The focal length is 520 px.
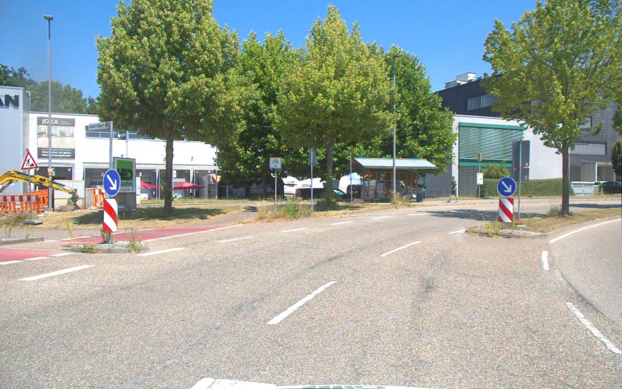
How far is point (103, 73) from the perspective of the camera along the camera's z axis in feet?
63.7

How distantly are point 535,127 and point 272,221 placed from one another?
11657 mm

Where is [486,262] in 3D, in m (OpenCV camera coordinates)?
(3.59, 1.43, 11.05)

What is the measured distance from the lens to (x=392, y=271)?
9.68 metres

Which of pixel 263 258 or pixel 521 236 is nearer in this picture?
pixel 263 258

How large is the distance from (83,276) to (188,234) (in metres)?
7.83

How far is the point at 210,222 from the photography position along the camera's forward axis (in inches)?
848

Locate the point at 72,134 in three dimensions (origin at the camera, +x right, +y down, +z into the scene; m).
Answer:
(-25.70, -5.68, 55.09)

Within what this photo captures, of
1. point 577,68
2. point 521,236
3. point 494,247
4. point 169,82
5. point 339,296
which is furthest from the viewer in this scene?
point 577,68

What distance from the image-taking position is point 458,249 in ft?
42.5

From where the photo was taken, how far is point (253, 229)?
17.0m

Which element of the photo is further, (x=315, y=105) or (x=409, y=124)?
(x=409, y=124)

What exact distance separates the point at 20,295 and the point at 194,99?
14040 millimetres

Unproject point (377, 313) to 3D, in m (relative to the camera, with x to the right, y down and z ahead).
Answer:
(0.77, 1.45, 6.51)

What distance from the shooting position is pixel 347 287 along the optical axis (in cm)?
815

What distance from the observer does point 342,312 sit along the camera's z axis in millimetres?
6542

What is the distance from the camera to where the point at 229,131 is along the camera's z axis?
23.4m

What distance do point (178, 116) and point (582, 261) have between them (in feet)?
50.5

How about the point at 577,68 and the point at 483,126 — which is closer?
the point at 577,68

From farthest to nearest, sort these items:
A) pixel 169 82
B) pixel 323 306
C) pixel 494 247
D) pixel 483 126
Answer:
pixel 483 126, pixel 169 82, pixel 494 247, pixel 323 306

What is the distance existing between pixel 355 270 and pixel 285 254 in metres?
2.29

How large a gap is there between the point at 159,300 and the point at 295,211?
14.3m

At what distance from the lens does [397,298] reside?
294 inches
